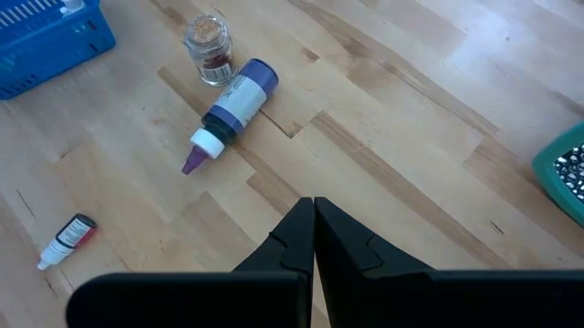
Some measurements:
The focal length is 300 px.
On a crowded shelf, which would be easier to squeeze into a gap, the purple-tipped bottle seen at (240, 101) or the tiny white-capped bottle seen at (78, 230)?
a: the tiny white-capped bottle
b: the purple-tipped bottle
a
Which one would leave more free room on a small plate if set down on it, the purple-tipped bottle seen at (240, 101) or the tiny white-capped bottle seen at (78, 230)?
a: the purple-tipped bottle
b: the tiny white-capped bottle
b
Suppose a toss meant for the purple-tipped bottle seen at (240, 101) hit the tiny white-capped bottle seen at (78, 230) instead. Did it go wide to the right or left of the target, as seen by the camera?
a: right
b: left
b
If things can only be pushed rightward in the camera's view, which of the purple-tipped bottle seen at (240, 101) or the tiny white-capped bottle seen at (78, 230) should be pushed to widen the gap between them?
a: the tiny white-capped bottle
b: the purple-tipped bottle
b
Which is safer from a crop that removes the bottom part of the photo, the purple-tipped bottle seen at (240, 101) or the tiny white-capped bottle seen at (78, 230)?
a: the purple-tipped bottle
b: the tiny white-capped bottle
a
